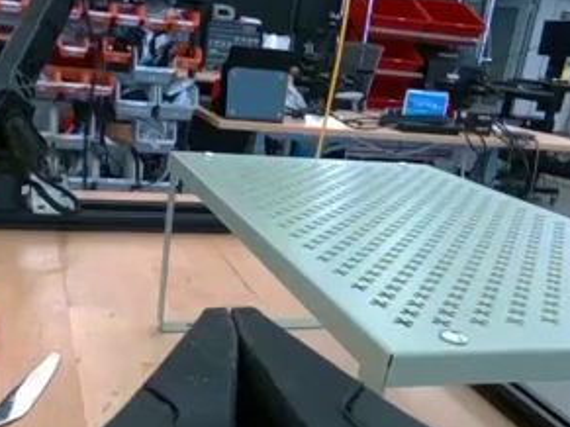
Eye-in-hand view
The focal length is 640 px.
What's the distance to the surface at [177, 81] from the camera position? About 2.4 m
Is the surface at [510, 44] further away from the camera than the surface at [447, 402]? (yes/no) Yes
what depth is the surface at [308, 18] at About 5.2 m
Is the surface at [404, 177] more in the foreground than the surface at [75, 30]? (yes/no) Yes
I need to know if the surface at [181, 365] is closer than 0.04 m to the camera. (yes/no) No
